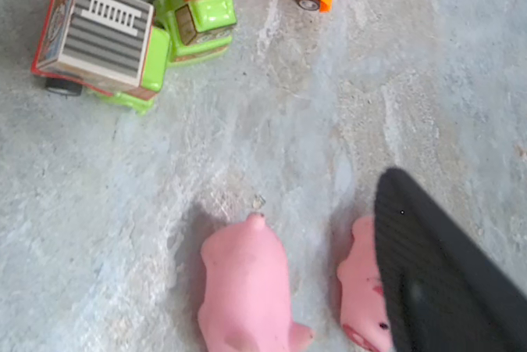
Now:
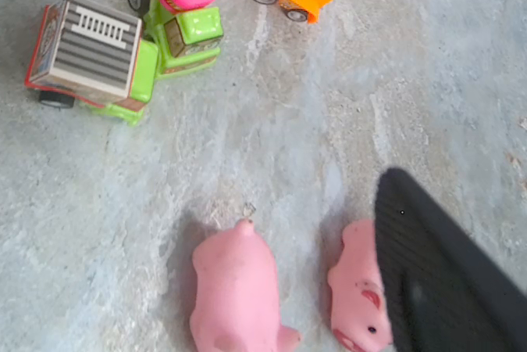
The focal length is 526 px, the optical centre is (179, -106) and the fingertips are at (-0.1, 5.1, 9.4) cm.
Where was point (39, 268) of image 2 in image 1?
[44, 260]
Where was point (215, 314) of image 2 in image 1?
[224, 309]
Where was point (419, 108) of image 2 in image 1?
[430, 100]
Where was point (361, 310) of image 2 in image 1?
[372, 305]
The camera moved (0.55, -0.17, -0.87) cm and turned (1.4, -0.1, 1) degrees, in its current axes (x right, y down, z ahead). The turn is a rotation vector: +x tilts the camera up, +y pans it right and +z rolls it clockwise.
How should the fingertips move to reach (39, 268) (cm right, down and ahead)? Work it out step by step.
Match in image 1: (44, 260)
Lens distortion: small
Corrected for the turn = (44, 260) rotated by (-1.4, 0.1, -1) degrees = (49, 282)
Disparity in y = 282 - 268 = 14 px
Pixels from centre = 282 - (-106) = 388 px
Depth = (focal length * move down - pixels from centre * move ahead) / disparity = (526 * (-0.17) - 388 * (-0.87)) / 14 = (-89.42 - (-337.56)) / 14 = 248.14 / 14 = 17.7 cm
Right of the camera ≈ -4.7 cm
Down from the camera ≈ 11.7 cm
Offset = (right, down, depth) - fingertips = (-4.7, 11.7, 17.7) - (-0.1, 5.1, 9.4) = (-4.6, 6.6, 8.3) cm
If I closed now, would that point be between the fingertips? no
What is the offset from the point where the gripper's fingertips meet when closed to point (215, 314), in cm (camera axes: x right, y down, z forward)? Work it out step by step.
Match in image 1: (224, 309)
Lens distortion: small
Corrected for the turn = (224, 309) rotated by (-1.4, 0.1, -1) degrees = (233, 329)
Disparity in x = 233 - 215 = 18 px
Pixels from centre = 233 - 179 = 54 px
Depth = (focal length * move right - pixels from centre * move ahead) / disparity = (526 * 0.55 - 54 * (-0.87)) / 18 = (289.3 - (-46.98)) / 18 = 336.28 / 18 = 18.7 cm
Right of the camera ≈ 1.3 cm
Down from the camera ≈ 13.9 cm
Offset = (right, down, depth) - fingertips = (1.3, 13.9, 18.7) - (-0.1, 5.1, 9.4) = (1.4, 8.8, 9.3) cm
If I closed now, would that point be between the fingertips? no
